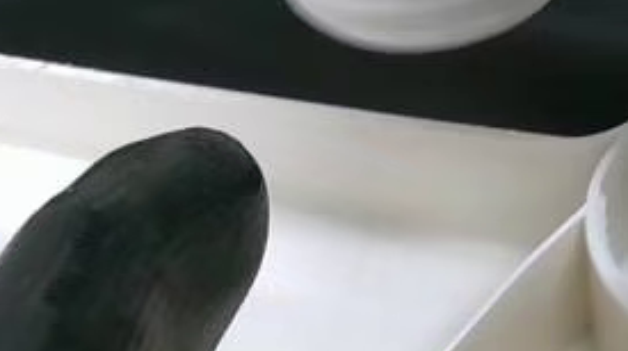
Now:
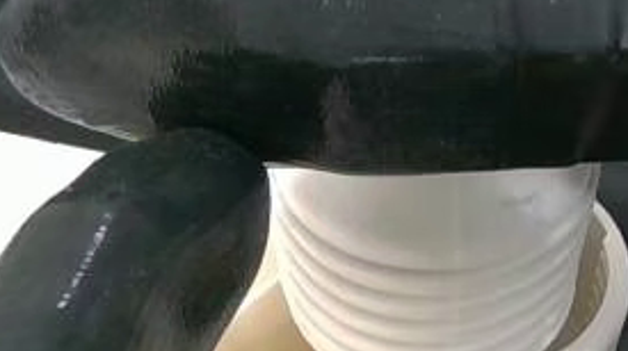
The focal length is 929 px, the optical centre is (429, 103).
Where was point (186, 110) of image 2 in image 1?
moved
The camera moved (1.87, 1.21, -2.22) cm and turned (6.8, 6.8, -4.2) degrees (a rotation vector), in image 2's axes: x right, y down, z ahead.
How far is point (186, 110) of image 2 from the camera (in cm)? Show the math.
Same point in image 1: it moved, so can't triangulate
Depth: about 8.5 cm
